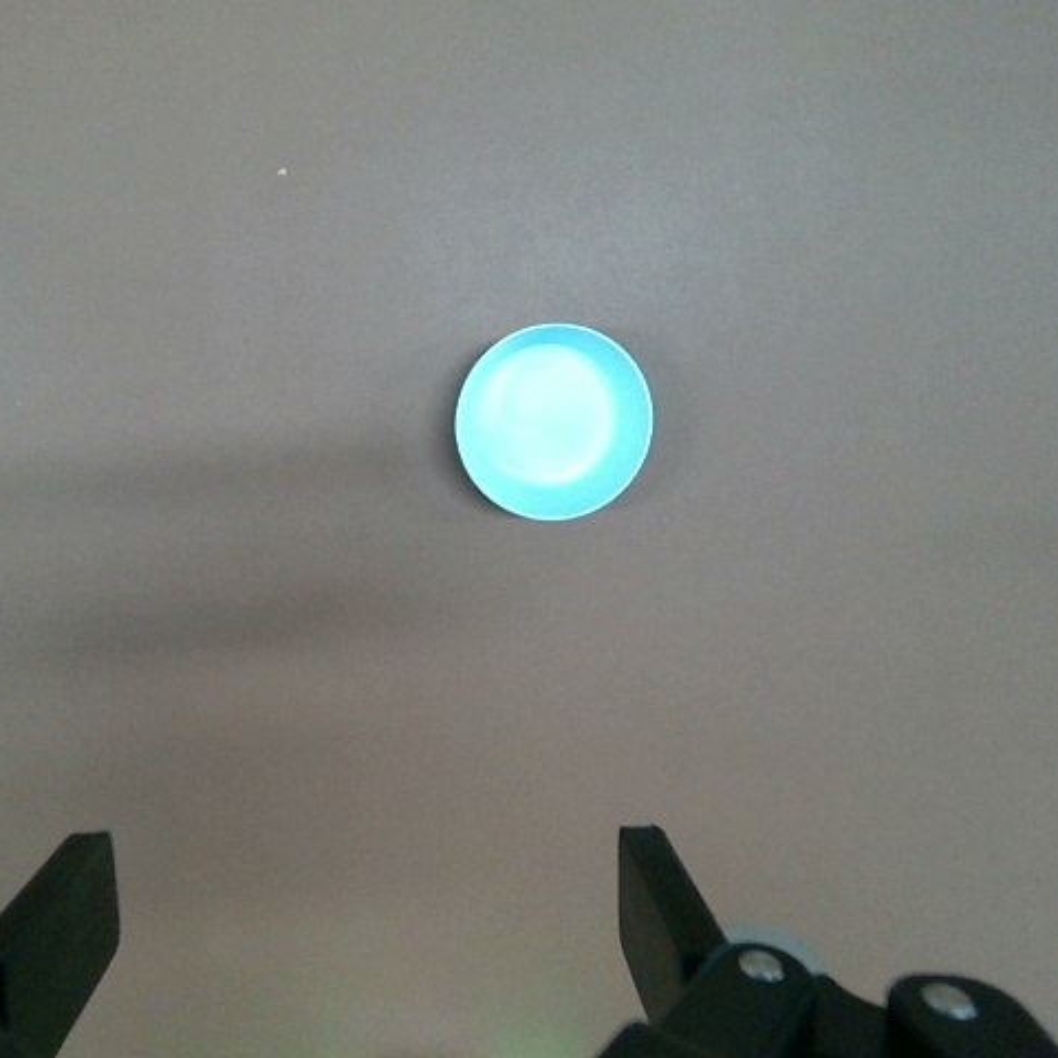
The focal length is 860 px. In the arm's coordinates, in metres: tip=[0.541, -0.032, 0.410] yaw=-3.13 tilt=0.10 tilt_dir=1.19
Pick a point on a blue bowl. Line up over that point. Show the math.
Blue bowl: at (554, 424)
Going straight down, the gripper lands at: (425, 491)
Error right in the image ≈ 0.085 m
Error up in the image ≈ 0.045 m
Image right, in the arm's axes = (cos(yaw), sin(yaw)) = (cos(-3.13), sin(-3.13)) = (-1.000, -0.012)
Image up, in the arm's axes = (-sin(yaw), cos(yaw)) = (0.012, -1.000)
Move = error right · image right + error up · image up = 0.085 · (-1.000, -0.012) + 0.045 · (0.012, -1.000) = (-0.084, -0.046) m
Goal = tip + move = (0.541, -0.032) + (-0.084, -0.046) = (0.457, -0.078) m
Distance to move = √((-0.084)² + (-0.046)²) = 0.096 m
Lined up to begin with (within 0.02 m)? 0.096 ≥ 0.02, so no
